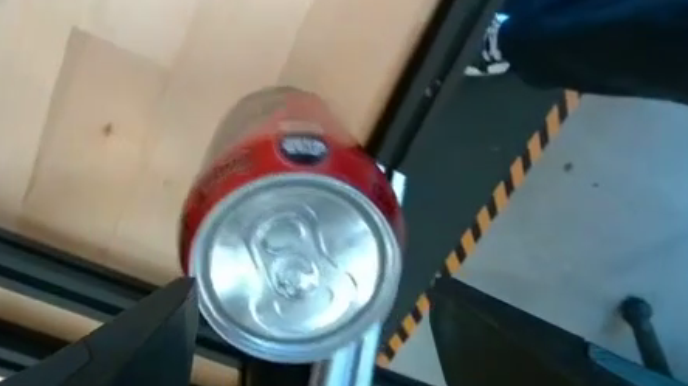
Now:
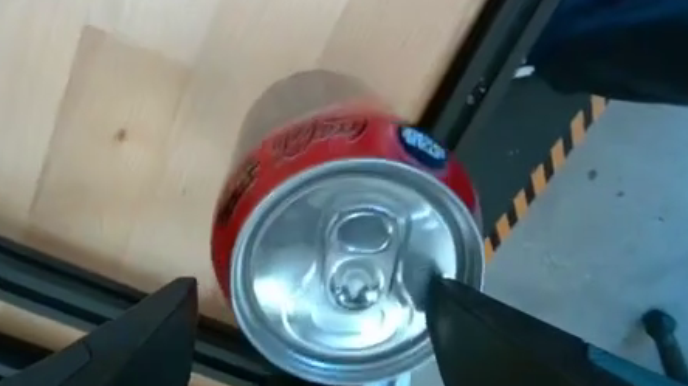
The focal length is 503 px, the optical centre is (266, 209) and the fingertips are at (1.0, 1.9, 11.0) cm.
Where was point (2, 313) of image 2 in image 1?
out of view
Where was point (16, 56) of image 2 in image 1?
[8, 57]
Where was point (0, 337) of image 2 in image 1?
out of view
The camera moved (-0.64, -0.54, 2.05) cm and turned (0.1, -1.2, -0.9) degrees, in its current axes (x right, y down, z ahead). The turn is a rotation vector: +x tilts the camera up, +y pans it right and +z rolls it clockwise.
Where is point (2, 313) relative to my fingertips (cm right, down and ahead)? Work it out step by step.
In image 1: out of view, so can't triangulate
Depth by eye ≈ 25.2 cm
Right of the camera ≈ -13.4 cm
Down from the camera ≈ 5.3 cm
Offset = (right, down, depth) − fingertips = (-13.4, 5.3, 25.2) − (1.0, 1.9, 11.0) = (-14.4, 3.4, 14.2) cm
Would closing now pinch that exact spot? no
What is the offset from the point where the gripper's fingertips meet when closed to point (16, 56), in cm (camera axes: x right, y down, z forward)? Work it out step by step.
In image 1: (8, 57)
Lens distortion: small
With the camera's turn undone = (8, 57) rotated by (-0.1, 1.2, 0.9) degrees = (24, 56)
Parallax in x = 24 − 16 = 8 px, too small to triangulate
Depth by eye ≈ 21.0 cm
Right of the camera = (x − centre x) × depth ÷ focal length = (16 − 266) × 21.0 ÷ 503 = -10.4 cm
Down from the camera = (y − centre y) × depth ÷ focal length = (56 − 209) × 21.0 ÷ 503 = -6.4 cm
Offset = (right, down, depth) − fingertips = (-10.4, -6.4, 21.0) − (1.0, 1.9, 11.0) = (-11.4, -8.3, 10.0) cm
Would closing now pinch that exact spot? no
